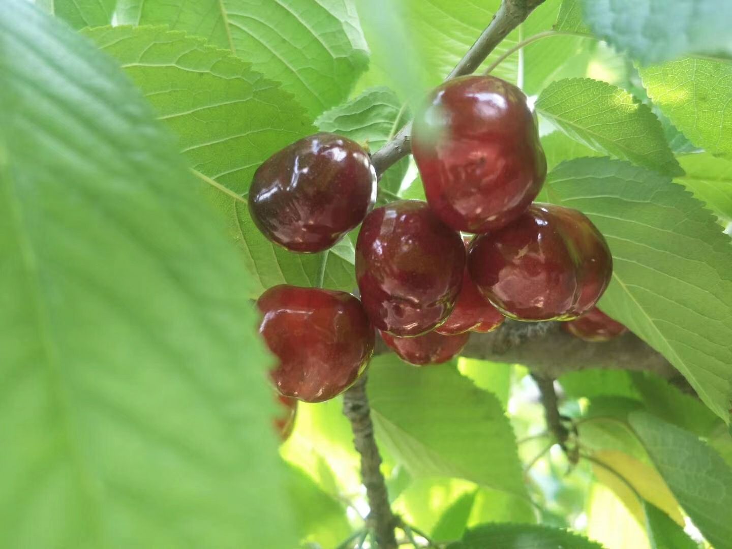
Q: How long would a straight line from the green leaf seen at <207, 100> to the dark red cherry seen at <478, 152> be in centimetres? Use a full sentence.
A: The Euclidean distance from the green leaf seen at <207, 100> to the dark red cherry seen at <478, 152> measures 5.0 cm.
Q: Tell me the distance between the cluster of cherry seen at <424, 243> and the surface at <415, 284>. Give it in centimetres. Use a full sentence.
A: A string stretched from the cluster of cherry seen at <424, 243> to the surface at <415, 284> would measure 0.7 cm.
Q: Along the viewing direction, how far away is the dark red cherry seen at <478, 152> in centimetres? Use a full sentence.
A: From the viewpoint of this photo, the dark red cherry seen at <478, 152> is 15.7 cm away.
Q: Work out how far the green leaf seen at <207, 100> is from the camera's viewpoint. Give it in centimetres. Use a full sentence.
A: The green leaf seen at <207, 100> is at a depth of 17.7 cm.
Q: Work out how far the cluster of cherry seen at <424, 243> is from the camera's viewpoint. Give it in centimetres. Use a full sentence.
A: The distance from the camera to the cluster of cherry seen at <424, 243> is 17.0 cm.
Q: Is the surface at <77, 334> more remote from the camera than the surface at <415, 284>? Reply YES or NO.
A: NO
